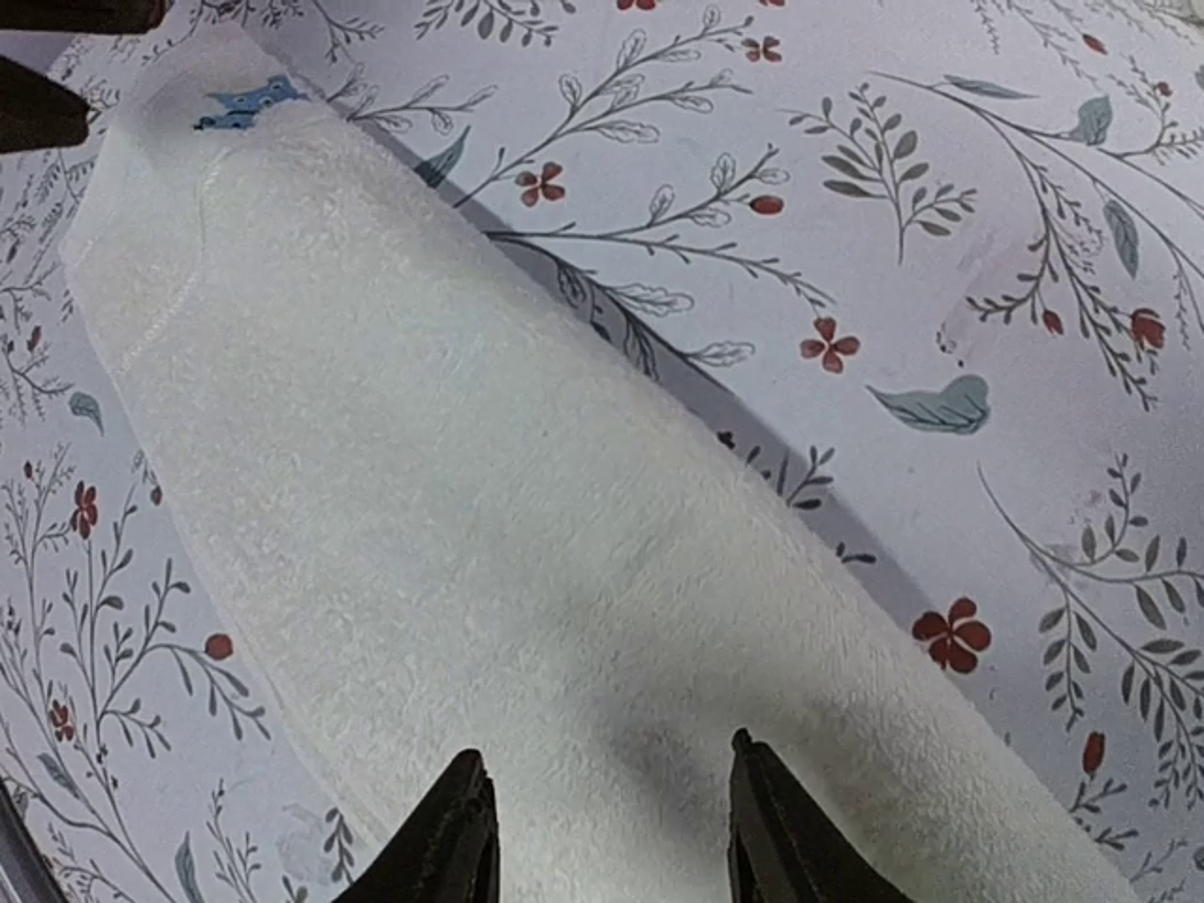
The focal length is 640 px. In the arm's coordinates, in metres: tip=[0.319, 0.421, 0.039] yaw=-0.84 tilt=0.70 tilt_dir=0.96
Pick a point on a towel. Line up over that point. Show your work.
Towel: pixel (465, 537)
Going straight down, the gripper lands at: (638, 740)
Offset right in the picture ≈ -0.038 m
Offset up in the picture ≈ 0.042 m
Picture right, in the arm's axes = (cos(yaw), sin(yaw)) = (cos(-0.84), sin(-0.84)) = (0.667, -0.745)
Picture up, in the arm's axes = (-sin(yaw), cos(yaw)) = (0.745, 0.667)
Move = offset right × picture right + offset up × picture up = -0.038 × (0.667, -0.745) + 0.042 × (0.745, 0.667) = (0.006, 0.056) m
New position = tip + move = (0.319, 0.421) + (0.006, 0.056) = (0.325, 0.477) m
Length of the move = √(0.006² + 0.056²) = 0.056 m
Lined up to begin with (within 0.02 m)? 0.056 ≥ 0.02, so no
